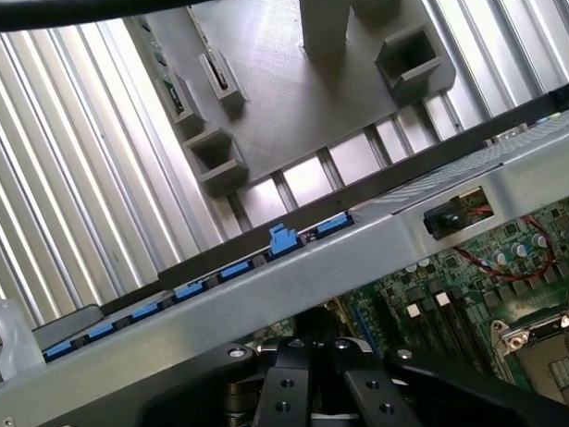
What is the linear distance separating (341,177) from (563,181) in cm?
18.1

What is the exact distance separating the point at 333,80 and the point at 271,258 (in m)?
0.186

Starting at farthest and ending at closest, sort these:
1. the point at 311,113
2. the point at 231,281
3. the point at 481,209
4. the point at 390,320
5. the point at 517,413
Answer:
the point at 311,113 → the point at 390,320 → the point at 231,281 → the point at 481,209 → the point at 517,413

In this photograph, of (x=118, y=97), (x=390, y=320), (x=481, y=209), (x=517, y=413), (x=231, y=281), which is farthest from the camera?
(x=118, y=97)

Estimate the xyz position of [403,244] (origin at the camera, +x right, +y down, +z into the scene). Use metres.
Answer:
(0.036, 0.009, 0.111)

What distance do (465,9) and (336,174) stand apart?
0.155 meters

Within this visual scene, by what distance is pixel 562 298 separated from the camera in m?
0.247

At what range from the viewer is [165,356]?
11.8cm

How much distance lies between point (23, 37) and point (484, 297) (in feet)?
1.371

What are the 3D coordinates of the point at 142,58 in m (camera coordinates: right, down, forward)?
(-0.115, -0.126, 0.296)

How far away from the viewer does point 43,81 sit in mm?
305

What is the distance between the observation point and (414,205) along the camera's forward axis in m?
0.111

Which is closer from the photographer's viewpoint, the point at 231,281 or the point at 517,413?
the point at 517,413

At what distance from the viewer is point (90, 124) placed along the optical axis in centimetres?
30.2

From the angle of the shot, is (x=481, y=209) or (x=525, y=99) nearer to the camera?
(x=481, y=209)

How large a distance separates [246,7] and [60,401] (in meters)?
0.277

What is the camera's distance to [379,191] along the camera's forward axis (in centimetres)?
26.4

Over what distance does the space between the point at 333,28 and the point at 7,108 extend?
28.0cm

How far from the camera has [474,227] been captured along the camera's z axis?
4.31 inches

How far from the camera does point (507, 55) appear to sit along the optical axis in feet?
0.885

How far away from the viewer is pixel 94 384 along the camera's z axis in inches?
4.76

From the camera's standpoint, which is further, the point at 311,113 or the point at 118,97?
the point at 118,97

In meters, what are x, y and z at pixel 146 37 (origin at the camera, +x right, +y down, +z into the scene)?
(-0.103, -0.131, 0.270)
